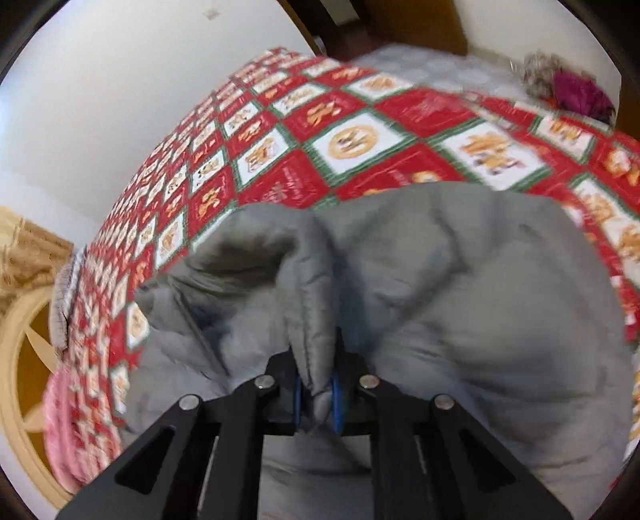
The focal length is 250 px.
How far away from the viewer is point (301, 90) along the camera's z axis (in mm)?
296

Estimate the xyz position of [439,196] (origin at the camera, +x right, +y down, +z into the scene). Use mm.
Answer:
(70, -43, 119)

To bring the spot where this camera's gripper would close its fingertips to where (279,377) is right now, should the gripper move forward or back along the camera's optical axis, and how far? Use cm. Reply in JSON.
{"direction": "back", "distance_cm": 4.6}

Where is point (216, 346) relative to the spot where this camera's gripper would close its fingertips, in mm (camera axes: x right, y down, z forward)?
(-63, 10, 16)

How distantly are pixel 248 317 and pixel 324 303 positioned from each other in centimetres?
6.4

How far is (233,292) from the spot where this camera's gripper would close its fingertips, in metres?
0.06

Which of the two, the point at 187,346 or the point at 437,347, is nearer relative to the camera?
the point at 437,347

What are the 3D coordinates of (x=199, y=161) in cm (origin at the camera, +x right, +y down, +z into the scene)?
(-20.0, -19.9, 37.0)

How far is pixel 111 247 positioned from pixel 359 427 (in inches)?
30.43

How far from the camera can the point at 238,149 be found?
0.30 m

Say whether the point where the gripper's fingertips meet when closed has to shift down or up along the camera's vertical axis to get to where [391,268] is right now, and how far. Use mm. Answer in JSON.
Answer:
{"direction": "up", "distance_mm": 39}

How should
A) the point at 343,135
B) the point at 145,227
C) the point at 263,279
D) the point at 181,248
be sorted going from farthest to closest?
the point at 145,227, the point at 181,248, the point at 343,135, the point at 263,279

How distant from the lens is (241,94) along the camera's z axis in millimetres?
432

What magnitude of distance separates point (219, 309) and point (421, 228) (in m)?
0.13

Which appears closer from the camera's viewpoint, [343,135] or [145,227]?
[343,135]

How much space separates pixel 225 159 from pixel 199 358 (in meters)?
0.28

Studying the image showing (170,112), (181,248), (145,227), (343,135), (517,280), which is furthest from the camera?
(170,112)

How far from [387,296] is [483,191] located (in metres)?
0.08

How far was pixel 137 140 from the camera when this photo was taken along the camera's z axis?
852 mm

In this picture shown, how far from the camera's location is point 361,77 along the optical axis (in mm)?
247

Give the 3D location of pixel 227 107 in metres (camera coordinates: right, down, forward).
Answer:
(-0.191, -0.374, 0.436)

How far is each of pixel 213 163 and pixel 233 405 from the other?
0.36 metres

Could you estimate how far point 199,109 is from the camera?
0.62 meters

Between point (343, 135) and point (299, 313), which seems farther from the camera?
point (343, 135)

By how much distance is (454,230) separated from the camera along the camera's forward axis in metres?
0.11

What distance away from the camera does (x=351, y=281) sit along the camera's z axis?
120mm

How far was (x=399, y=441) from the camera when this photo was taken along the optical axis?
0.05 m
